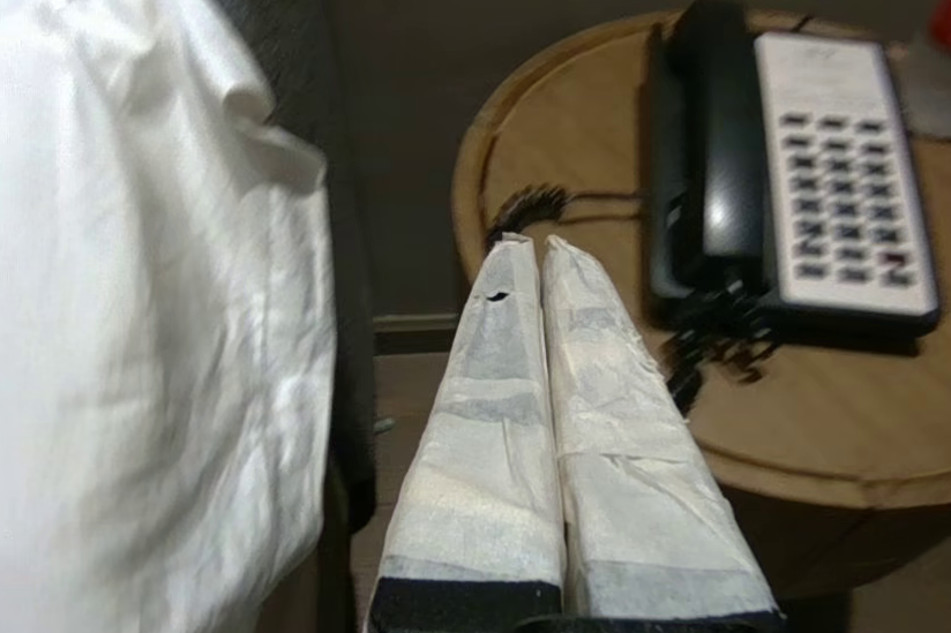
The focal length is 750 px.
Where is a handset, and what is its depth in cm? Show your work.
Pixel: (719, 241)
Edge pixels: (683, 147), (765, 145)
Apparent size = √((765 - 683)² + (147 - 145)²) = 82 px
Physical size ≈ 4.2 cm
Depth = focal length × physical size / apparent size = 750 × 4.2 / 82 = 38.4 cm
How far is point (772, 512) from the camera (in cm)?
36.6
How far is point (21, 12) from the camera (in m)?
0.369
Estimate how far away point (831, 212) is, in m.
0.411
